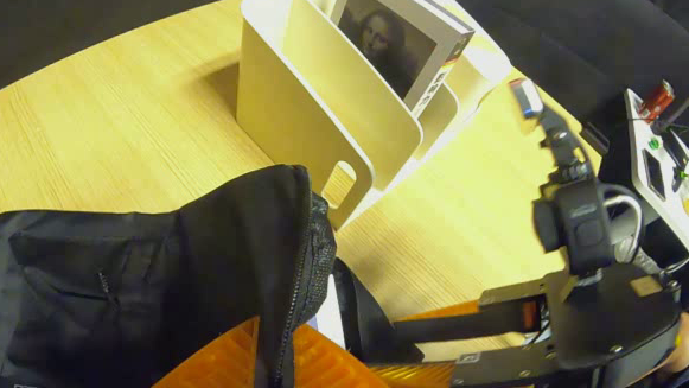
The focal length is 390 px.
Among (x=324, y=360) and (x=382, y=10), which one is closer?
(x=324, y=360)

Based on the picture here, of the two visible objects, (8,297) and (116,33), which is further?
(116,33)

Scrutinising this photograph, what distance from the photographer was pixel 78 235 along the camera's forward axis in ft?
0.990

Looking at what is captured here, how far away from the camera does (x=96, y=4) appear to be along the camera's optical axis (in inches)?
15.60

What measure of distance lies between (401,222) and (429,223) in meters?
0.045

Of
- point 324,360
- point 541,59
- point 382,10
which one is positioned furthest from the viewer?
point 541,59

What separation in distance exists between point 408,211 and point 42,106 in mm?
559

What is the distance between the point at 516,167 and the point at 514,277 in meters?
0.226

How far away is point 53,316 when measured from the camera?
0.866ft

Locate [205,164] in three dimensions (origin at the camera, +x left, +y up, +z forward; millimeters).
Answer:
(175, 42, 455)

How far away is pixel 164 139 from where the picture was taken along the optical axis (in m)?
0.452

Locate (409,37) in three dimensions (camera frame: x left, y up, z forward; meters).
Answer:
(-0.076, 0.186, 0.371)

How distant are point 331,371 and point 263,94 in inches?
14.25

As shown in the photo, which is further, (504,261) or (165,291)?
(504,261)

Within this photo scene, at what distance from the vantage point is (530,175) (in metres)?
0.642

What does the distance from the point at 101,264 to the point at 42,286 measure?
7.1 centimetres

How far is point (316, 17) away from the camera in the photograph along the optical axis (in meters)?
0.385

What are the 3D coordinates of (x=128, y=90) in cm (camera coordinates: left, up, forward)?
(30.9, 17.1, 46.7)

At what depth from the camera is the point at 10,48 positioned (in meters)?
0.335

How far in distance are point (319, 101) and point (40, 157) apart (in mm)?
379

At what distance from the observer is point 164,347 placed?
0.944ft

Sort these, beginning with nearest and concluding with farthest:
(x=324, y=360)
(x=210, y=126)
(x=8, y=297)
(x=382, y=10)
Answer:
(x=324, y=360) < (x=8, y=297) < (x=382, y=10) < (x=210, y=126)

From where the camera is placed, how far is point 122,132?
43.6 centimetres
